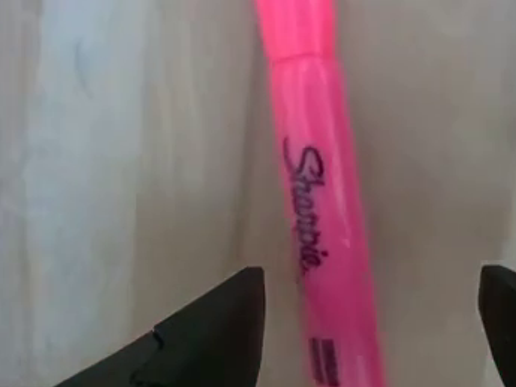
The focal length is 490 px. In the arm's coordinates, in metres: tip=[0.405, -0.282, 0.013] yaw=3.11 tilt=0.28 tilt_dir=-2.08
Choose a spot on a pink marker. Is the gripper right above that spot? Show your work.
Pink marker: at (319, 224)
Going straight down, the gripper lands at: (368, 283)
Offset right in the image ≈ -0.011 m
Offset up in the image ≈ 0.015 m
Image right, in the arm's axes = (cos(yaw), sin(yaw)) = (cos(3.11), sin(3.11)) = (-1.000, 0.032)
Image up, in the arm's axes = (-sin(yaw), cos(yaw)) = (-0.032, -1.000)
Move = offset right · image right + offset up · image up = -0.011 · (-1.000, 0.032) + 0.015 · (-0.032, -1.000) = (0.011, -0.015) m
Target = tip + move = (0.405, -0.282) + (0.011, -0.015) = (0.416, -0.297) m
Distance to move = √(0.011² + (-0.015)²) = 0.019 m
Lined up (within 0.02 m)? 0.019 < 0.02, so yes
